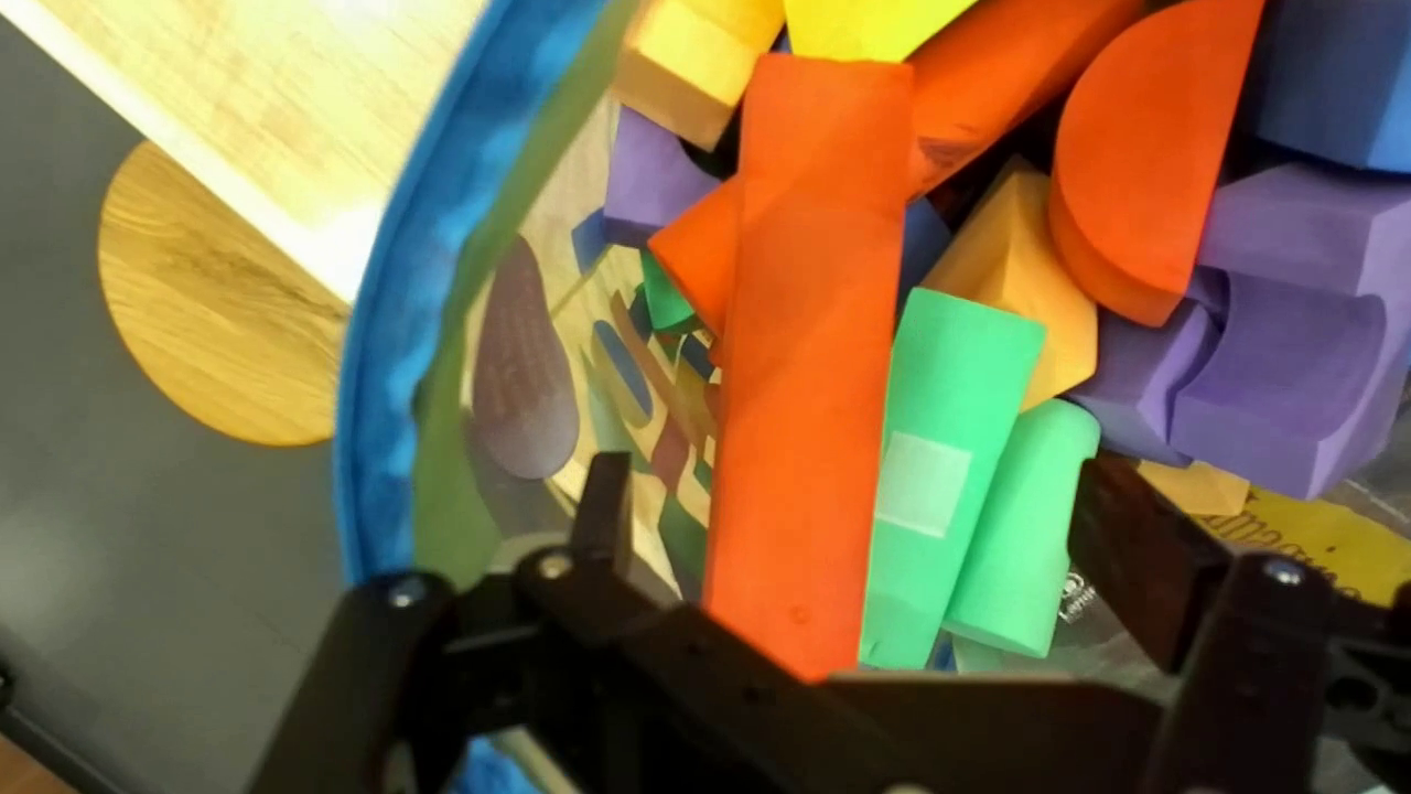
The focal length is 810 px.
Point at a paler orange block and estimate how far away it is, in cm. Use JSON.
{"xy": [1019, 282], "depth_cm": 22.2}
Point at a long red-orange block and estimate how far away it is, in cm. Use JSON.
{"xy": [810, 352], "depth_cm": 18.5}
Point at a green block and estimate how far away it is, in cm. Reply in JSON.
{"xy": [952, 441], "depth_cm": 21.8}
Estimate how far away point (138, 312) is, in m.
0.835
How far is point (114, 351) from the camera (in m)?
1.686
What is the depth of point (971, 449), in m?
0.217
